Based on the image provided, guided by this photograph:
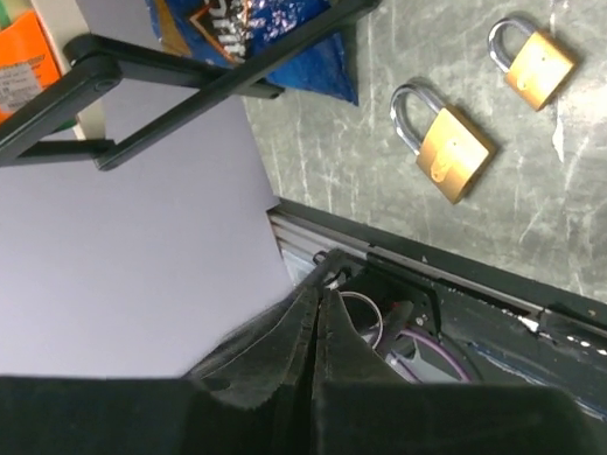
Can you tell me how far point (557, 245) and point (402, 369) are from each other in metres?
0.344

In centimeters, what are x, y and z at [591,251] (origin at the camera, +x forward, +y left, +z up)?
(29.1, -19.3, -1.6)

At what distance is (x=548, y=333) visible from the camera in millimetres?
354

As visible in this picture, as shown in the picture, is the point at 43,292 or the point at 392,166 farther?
the point at 43,292

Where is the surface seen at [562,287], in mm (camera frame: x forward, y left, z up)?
(325, -192, -45)

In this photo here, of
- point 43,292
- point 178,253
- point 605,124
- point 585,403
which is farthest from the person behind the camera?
point 178,253

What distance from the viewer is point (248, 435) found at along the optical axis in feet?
0.157

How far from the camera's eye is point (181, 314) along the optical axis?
75.5 cm

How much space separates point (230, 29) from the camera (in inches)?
17.02

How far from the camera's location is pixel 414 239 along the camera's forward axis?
463 mm

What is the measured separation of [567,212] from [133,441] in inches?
12.84

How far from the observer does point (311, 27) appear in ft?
1.227

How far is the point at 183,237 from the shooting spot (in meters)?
0.731

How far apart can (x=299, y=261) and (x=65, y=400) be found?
0.741 m

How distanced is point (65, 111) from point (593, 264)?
362mm

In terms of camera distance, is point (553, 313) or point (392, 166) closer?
point (553, 313)

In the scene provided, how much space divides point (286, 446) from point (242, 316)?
76.5cm

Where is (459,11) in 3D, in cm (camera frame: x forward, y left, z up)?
(30.5, -10.6, 14.7)

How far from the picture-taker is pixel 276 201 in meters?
0.802

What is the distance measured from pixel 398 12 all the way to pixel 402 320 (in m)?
0.309

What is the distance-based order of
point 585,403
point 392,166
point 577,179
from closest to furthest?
point 577,179
point 585,403
point 392,166

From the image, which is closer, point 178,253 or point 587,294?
point 587,294

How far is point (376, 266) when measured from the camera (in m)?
0.551
